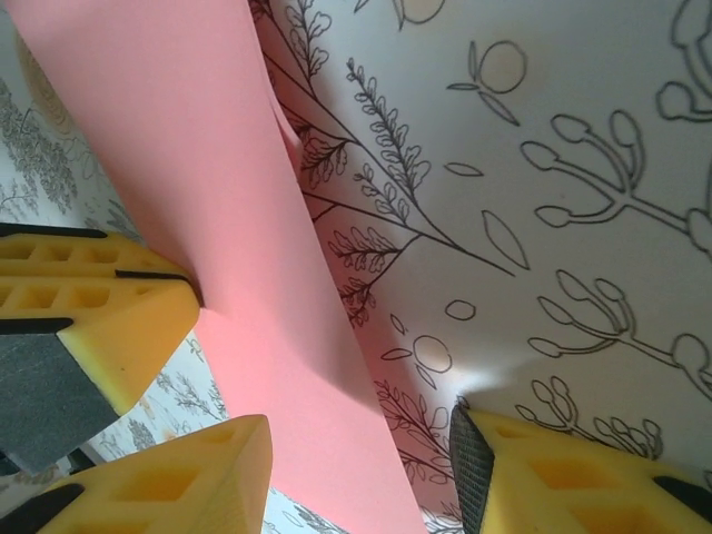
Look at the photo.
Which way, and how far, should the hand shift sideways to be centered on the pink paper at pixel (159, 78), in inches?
2.1 inches left
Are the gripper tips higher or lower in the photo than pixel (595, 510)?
higher
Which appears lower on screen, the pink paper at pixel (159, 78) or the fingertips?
the fingertips
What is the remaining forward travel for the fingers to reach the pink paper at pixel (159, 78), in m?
0.053 meters
